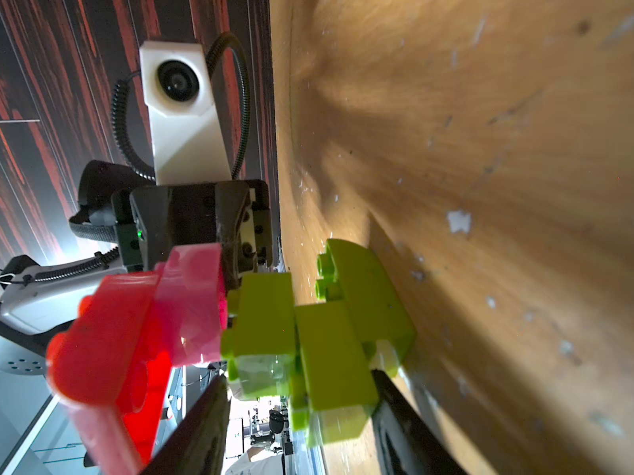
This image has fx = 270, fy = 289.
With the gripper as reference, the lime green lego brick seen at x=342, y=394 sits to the right.
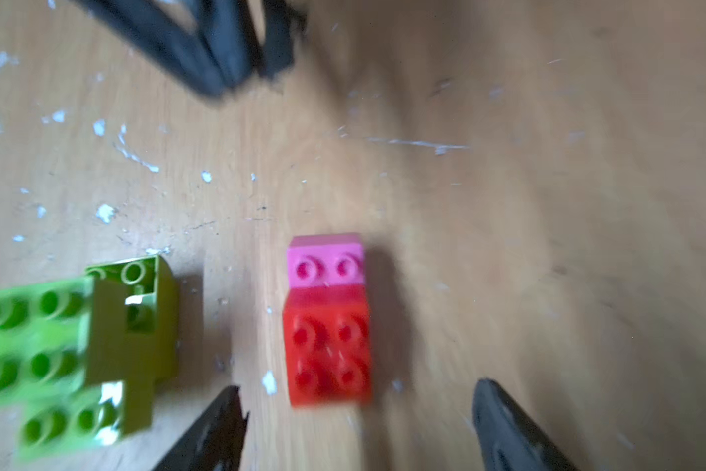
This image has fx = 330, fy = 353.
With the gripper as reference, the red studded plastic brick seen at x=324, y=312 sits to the left.
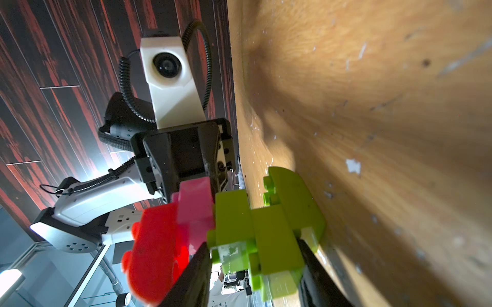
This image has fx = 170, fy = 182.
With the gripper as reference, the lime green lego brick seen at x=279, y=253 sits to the right.
